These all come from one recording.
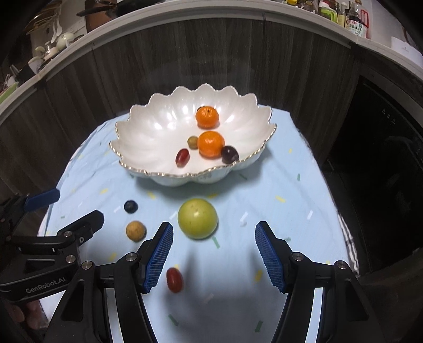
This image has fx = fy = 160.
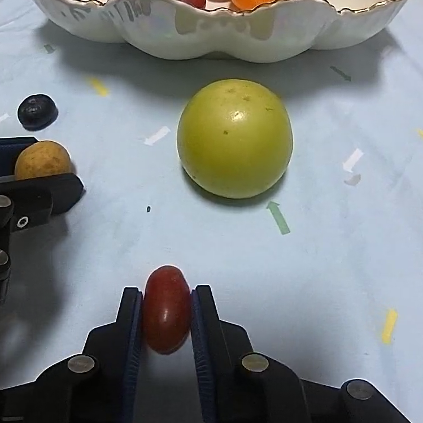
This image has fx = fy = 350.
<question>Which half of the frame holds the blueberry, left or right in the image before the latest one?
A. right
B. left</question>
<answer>B.</answer>
